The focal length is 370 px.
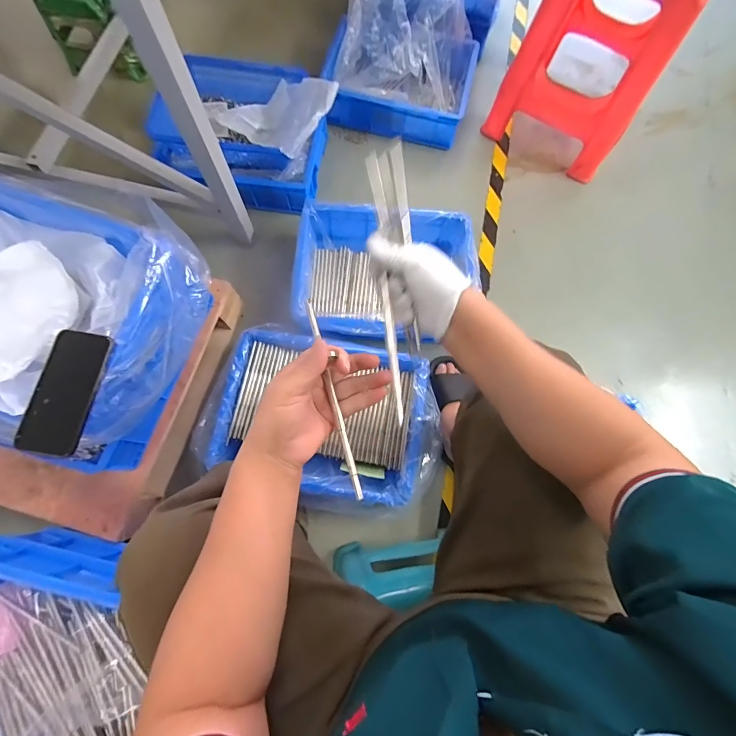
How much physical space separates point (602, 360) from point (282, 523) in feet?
3.761

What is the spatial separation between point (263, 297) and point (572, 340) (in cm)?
96.3

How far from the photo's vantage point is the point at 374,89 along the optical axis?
1045 millimetres

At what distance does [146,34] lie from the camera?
1.674ft

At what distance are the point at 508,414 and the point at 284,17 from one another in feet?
4.997

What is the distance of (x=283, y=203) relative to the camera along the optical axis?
100.1 cm

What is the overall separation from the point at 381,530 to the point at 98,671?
1.748 ft

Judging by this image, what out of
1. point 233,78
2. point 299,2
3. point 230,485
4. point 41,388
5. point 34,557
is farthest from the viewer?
point 299,2

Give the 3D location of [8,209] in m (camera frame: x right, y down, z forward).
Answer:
(-0.578, -0.254, 0.598)

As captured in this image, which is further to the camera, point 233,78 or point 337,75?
point 337,75

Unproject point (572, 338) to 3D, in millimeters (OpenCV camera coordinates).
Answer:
(643, -94, 1174)

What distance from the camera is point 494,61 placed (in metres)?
1.323

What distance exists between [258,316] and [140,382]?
1.885 ft

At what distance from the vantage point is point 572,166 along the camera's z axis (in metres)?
1.128

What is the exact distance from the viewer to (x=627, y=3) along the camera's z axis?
106.8cm

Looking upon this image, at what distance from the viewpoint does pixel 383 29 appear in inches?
40.36

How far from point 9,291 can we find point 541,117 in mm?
1305

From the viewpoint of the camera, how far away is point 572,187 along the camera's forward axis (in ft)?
3.821

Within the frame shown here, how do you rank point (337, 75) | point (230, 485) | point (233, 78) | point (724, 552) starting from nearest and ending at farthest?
point (724, 552) → point (230, 485) → point (233, 78) → point (337, 75)

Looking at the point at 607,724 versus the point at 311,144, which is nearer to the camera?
the point at 607,724

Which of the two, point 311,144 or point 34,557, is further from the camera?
point 311,144

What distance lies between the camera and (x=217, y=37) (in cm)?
126.3

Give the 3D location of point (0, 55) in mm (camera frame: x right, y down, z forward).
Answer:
(-1277, -1086, 1294)
